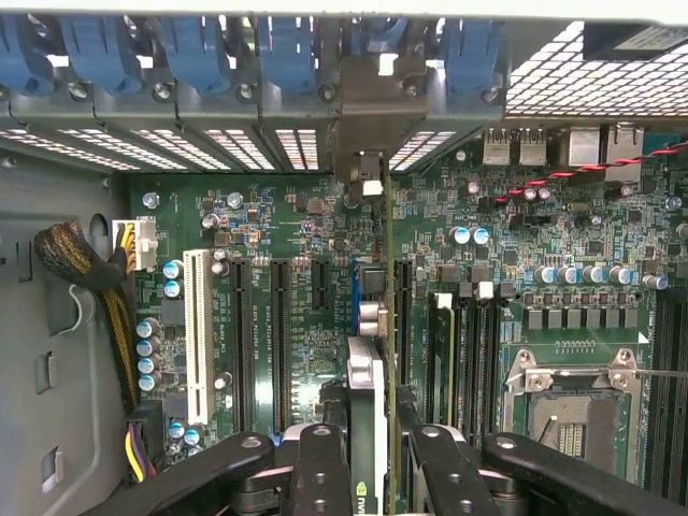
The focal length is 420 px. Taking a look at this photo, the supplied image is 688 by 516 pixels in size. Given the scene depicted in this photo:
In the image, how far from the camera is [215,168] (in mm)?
194

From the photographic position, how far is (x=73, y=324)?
170 mm

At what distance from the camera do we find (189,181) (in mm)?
210

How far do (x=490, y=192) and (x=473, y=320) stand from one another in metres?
0.07

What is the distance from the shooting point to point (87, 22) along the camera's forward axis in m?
0.09

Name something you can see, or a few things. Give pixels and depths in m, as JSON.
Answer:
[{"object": "gpu", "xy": [366, 399], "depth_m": 0.136}, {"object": "motherboard", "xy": [313, 215], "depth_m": 0.214}]

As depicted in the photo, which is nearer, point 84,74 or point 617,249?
point 84,74

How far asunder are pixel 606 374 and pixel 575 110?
142 mm

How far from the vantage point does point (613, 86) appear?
14.4 cm

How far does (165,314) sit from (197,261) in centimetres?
3.5

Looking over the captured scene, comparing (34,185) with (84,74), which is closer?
(84,74)

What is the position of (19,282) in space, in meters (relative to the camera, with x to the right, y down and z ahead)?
(-0.111, 0.007, 0.144)

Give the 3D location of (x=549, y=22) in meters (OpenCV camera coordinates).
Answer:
(0.033, -0.039, 0.067)

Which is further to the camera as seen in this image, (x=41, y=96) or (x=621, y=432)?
(x=621, y=432)

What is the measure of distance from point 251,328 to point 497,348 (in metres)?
0.13

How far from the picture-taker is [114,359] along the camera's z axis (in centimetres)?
20.7

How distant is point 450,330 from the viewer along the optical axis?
0.624ft

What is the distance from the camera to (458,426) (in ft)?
0.74
